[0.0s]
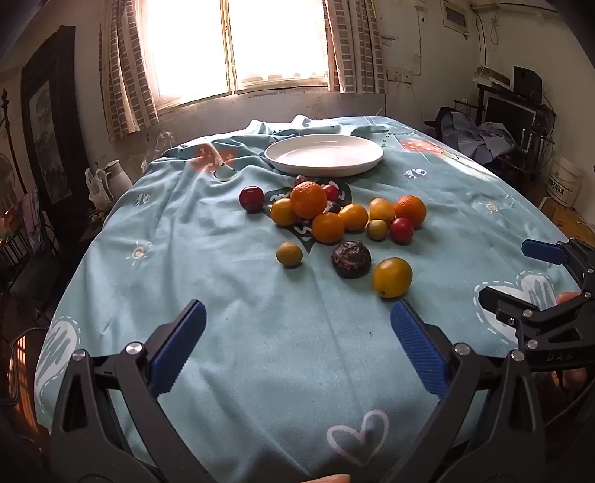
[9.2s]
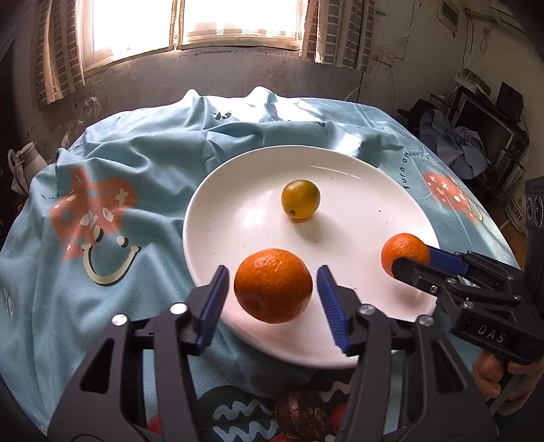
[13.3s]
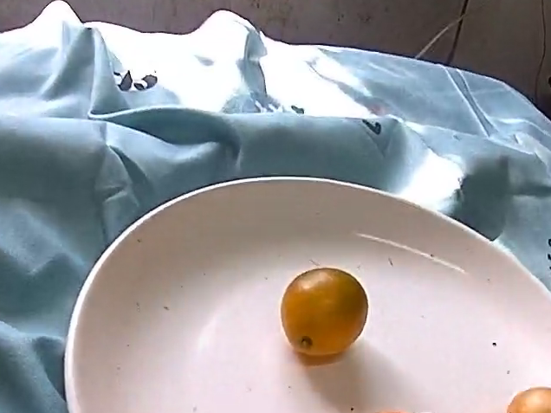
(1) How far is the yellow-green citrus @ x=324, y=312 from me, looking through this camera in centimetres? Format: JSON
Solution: {"answer_cm": 22}
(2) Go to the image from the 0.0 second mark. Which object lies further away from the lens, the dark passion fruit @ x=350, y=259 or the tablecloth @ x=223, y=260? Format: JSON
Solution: {"answer": "tablecloth"}
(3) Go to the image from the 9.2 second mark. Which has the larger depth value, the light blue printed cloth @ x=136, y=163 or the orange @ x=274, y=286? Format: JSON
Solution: {"answer": "light blue printed cloth"}
